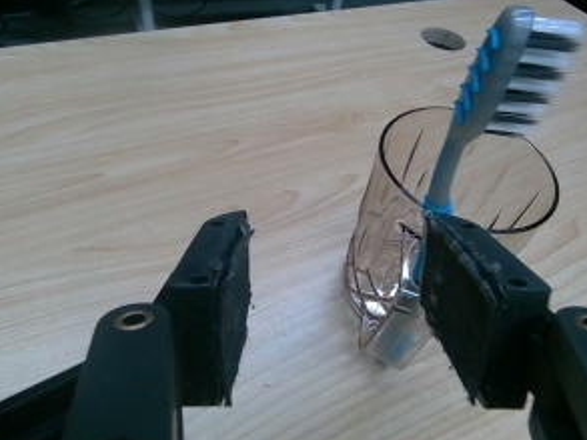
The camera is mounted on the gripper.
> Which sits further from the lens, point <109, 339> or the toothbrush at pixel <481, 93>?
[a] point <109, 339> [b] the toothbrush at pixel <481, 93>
[b]
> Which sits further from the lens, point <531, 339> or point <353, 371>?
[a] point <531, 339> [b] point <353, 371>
[b]
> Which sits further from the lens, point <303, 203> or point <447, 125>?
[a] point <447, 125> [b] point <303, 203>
[b]
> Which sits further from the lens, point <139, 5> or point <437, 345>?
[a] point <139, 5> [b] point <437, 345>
[a]
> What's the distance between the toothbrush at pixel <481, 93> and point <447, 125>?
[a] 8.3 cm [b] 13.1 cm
[b]
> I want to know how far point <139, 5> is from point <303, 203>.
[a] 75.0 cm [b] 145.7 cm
[b]
